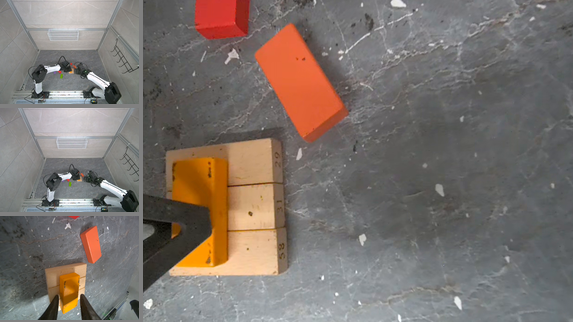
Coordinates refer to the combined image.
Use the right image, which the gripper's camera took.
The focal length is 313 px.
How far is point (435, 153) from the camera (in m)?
0.173
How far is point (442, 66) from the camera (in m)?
0.175
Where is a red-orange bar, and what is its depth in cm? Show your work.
Position in the image: (300, 83)
Opposite edges: (271, 38), (328, 129)
Size in pixels = sqrt((328 - 271)^2 + (129 - 38)^2) = 107 px
Actual size ≈ 6.2 cm
Depth = focal length * actual size / size in pixels = 313 * 6.2 / 107 = 18.1 cm
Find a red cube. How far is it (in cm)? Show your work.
Position in the image: (222, 8)
Opposite edges: (195, 8), (249, 8)
Size in pixels = 249 - 195 = 54 px
Actual size ≈ 3.4 cm
Depth = focal length * actual size / size in pixels = 313 * 3.4 / 54 = 19.7 cm
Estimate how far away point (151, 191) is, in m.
0.220
